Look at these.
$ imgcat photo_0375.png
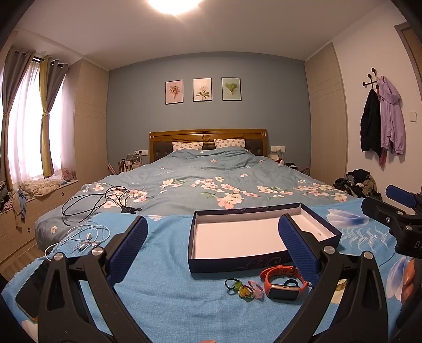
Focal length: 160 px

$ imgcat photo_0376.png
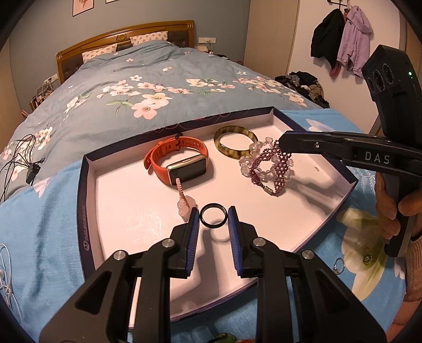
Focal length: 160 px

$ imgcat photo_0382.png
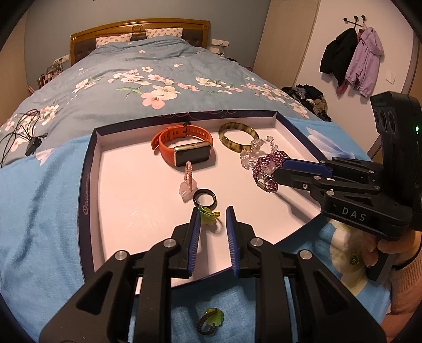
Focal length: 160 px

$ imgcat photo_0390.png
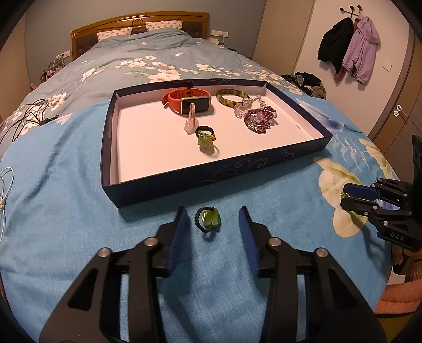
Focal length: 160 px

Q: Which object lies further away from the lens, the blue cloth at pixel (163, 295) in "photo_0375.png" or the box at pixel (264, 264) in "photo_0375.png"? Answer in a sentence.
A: The box is the farther one.
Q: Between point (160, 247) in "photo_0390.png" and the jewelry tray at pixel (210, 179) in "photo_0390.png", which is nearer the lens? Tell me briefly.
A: Point (160, 247) in "photo_0390.png", by the look of it.
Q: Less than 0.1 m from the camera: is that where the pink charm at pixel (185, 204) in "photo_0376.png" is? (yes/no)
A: no
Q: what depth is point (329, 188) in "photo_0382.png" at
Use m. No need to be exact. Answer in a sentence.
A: I'd say 0.1 m.
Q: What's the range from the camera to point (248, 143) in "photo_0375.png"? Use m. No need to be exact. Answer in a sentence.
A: The camera is 2.3 m from point (248, 143) in "photo_0375.png".
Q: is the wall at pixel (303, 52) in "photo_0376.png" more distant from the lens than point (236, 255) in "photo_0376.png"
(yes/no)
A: yes
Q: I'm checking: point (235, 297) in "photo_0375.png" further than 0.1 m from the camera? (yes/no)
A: yes
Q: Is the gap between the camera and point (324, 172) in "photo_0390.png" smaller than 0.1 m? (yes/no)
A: no
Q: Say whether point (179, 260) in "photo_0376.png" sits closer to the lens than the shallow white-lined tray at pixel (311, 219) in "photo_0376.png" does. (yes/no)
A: yes
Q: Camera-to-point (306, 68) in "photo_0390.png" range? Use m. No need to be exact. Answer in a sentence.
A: The camera is 1.4 m from point (306, 68) in "photo_0390.png".
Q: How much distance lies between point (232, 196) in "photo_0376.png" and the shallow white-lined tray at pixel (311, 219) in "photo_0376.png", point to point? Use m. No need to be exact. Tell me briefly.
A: Close to 0.1 m.
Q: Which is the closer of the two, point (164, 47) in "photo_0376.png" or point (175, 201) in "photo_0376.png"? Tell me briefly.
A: Looks like point (175, 201) in "photo_0376.png".
